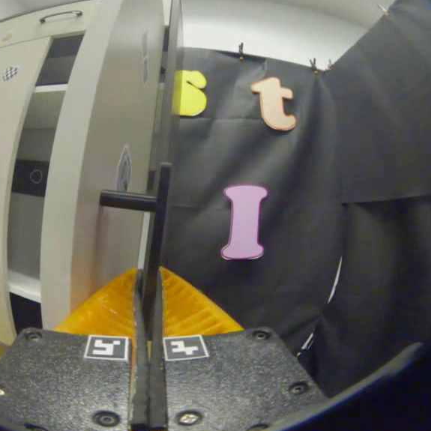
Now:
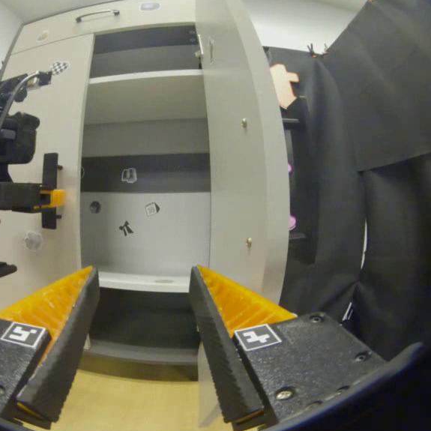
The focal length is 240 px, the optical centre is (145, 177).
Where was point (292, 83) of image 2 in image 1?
[285, 100]
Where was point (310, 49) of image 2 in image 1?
[312, 63]
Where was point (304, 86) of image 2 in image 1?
[298, 104]
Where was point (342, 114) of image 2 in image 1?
[336, 138]
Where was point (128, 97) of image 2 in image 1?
hidden
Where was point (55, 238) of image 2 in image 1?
out of view
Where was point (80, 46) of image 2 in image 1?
[35, 49]
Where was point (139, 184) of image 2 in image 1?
hidden
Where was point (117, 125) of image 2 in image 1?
hidden
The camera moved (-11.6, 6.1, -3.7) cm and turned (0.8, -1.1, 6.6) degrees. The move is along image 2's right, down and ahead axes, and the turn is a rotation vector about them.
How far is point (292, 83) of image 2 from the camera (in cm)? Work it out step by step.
Same point in image 1: (285, 100)
Lens distortion: too large to triangulate
Depth ≈ 87.0 cm
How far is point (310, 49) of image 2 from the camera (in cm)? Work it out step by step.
Same point in image 1: (312, 63)
Lens distortion: too large to triangulate
Depth ≈ 87.1 cm
